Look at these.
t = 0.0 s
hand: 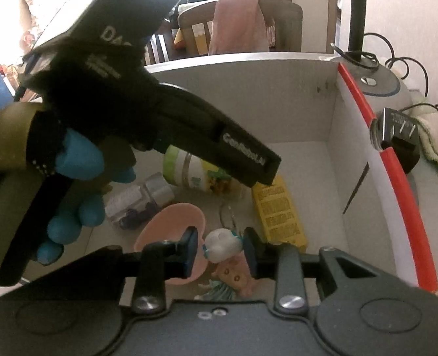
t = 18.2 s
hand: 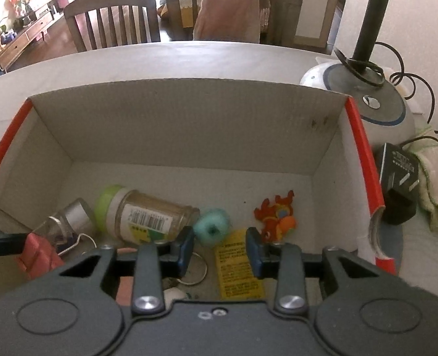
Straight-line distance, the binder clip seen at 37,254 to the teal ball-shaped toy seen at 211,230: 12.2 cm.
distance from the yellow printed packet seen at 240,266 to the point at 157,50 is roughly 37.4 cm
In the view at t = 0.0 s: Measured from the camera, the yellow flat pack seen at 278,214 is 19.5 cm away.
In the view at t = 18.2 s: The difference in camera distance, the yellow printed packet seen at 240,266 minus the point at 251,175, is -7.5 cm.
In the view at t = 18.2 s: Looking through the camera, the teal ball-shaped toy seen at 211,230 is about 14.5 cm away.
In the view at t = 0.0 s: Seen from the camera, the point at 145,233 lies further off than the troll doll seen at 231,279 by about 4.1 cm.
